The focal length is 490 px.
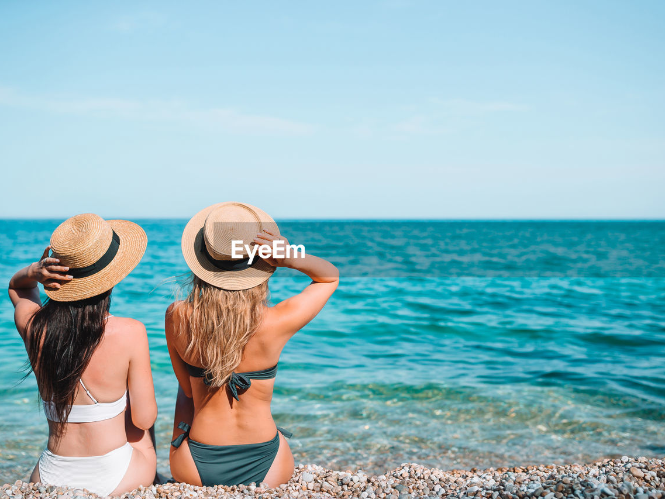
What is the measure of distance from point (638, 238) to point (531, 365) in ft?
158

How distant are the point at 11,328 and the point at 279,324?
8.16m

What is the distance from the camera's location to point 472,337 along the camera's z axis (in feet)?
28.2

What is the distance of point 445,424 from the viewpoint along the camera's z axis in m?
4.86

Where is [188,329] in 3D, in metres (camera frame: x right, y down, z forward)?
(-0.75, 0.42, 2.57)

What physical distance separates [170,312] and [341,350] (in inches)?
207

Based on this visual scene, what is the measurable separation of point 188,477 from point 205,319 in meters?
0.99

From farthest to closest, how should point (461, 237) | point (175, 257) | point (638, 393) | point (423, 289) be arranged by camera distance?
1. point (461, 237)
2. point (175, 257)
3. point (423, 289)
4. point (638, 393)

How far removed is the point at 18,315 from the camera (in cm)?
246

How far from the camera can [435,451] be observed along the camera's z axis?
4.34m

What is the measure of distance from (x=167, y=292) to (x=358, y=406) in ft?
29.0

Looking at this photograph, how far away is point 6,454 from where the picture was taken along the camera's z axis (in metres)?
4.23

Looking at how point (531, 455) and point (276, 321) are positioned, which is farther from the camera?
point (531, 455)

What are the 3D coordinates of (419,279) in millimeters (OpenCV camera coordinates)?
(2893, 1002, 16542)

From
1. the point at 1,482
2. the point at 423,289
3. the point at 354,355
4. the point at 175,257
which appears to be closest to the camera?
the point at 1,482

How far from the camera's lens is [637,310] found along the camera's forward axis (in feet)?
35.9

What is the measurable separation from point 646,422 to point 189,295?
470cm

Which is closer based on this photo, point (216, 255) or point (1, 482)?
point (216, 255)

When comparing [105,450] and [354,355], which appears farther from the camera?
[354,355]

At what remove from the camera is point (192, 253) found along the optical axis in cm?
257

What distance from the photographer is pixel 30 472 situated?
4082mm

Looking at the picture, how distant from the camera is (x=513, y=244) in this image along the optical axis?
38.8m

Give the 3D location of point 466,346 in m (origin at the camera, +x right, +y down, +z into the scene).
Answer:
(2.15, 1.56, 7.95)
